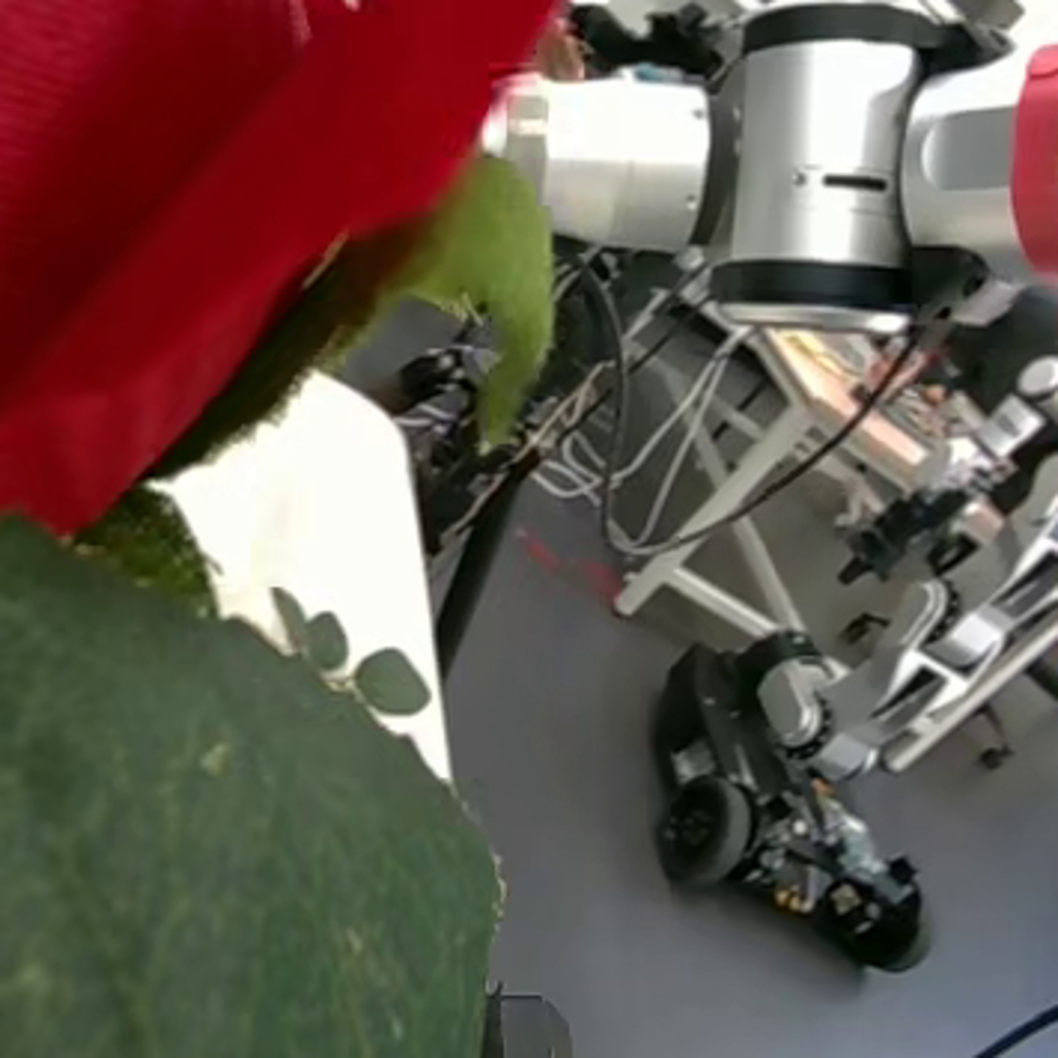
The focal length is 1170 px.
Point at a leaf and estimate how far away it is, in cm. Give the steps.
Location: (382, 678)
Edges: (369, 655), (411, 714)
Span in pixels = √((411 - 369)² + (714 - 655)²) = 72 px
Real span ≈ 4.5 cm
Distance from the camera = focal length · real span / span in pixels = 1170 · 4.5 / 72 = 73.1 cm
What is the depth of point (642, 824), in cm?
223.8
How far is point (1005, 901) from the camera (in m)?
2.964
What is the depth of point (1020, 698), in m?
4.394
